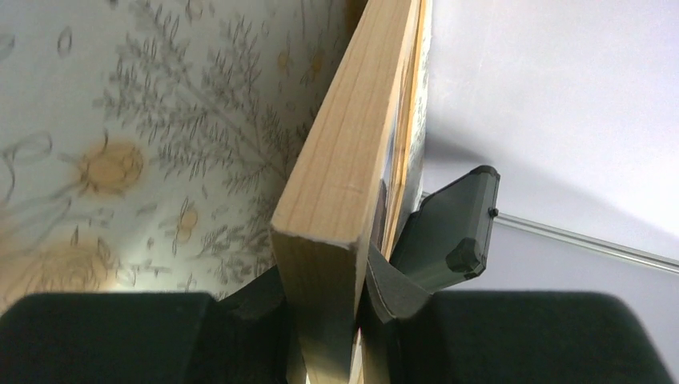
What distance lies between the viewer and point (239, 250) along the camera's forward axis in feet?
0.655

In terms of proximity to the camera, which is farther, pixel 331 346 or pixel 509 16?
pixel 509 16

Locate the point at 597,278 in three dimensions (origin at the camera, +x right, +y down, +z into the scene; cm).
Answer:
(72.9, 23.7, 96.7)

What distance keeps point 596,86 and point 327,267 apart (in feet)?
2.081

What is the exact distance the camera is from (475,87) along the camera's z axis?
621 millimetres

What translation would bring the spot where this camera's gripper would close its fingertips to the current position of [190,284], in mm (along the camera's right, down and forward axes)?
(-71, 25, 18)

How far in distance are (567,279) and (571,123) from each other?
22.54 inches

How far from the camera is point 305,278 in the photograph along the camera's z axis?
72 mm

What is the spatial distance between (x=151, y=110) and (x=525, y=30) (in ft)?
1.749

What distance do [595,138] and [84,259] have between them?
2.520ft

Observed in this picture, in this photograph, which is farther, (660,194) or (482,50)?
(660,194)

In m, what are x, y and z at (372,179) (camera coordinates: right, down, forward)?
(0.007, -0.003, 0.074)

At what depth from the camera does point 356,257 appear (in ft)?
0.213

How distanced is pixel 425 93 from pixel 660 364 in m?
0.664

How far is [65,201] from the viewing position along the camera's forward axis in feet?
0.336

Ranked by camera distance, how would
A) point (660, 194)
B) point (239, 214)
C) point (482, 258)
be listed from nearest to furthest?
point (239, 214)
point (482, 258)
point (660, 194)

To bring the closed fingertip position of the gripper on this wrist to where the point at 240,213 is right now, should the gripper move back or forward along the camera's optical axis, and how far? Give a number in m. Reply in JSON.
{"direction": "forward", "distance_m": 0.041}

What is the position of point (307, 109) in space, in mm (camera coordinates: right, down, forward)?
(-22, -58, 229)

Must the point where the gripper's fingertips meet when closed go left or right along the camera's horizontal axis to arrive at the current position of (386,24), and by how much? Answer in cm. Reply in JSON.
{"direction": "right", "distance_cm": 1.8}

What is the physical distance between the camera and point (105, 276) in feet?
0.400

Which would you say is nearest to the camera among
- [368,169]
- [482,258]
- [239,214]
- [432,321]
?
[432,321]

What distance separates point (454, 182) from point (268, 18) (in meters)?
0.755

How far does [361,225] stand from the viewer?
66 mm

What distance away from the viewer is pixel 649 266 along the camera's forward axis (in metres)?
0.957

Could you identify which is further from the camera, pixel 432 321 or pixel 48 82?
pixel 48 82

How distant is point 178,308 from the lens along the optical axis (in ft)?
0.107

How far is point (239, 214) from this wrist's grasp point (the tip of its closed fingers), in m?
0.067
